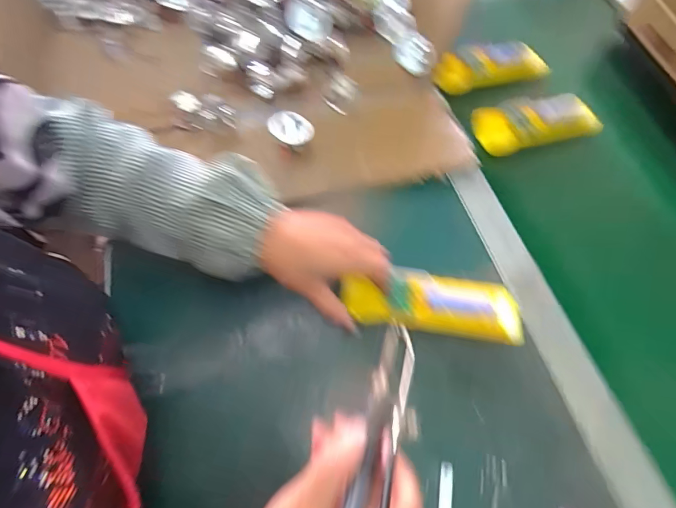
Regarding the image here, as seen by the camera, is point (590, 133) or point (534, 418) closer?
point (534, 418)

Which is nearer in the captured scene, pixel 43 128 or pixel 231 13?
pixel 43 128

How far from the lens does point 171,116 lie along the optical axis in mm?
501

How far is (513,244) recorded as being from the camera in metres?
0.448

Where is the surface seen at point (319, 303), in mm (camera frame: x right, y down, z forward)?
(-16, 44, 361)

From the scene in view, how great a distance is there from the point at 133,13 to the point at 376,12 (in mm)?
353

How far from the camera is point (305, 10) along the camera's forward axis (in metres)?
0.542

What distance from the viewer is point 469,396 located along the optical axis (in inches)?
14.95

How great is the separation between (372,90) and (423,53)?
3.47 inches

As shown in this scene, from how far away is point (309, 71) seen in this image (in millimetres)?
533

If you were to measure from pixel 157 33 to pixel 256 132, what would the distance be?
26.1 cm

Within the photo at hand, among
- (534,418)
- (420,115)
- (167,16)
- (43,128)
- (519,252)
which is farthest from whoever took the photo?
(167,16)

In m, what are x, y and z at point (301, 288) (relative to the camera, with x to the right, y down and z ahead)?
(-0.031, 0.030, 0.352)

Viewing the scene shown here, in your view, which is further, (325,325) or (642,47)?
(642,47)

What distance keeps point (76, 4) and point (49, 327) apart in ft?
1.826

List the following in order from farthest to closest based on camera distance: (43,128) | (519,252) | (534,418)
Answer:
(519,252) > (534,418) > (43,128)

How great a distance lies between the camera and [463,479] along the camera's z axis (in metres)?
0.344

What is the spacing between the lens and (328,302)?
36.0 cm

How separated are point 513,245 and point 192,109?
0.410 metres

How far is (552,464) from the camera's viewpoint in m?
0.339

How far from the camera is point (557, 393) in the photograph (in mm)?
363

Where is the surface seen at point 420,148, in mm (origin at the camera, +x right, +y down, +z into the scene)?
(105, -134, 516)

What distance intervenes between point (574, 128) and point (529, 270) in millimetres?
220
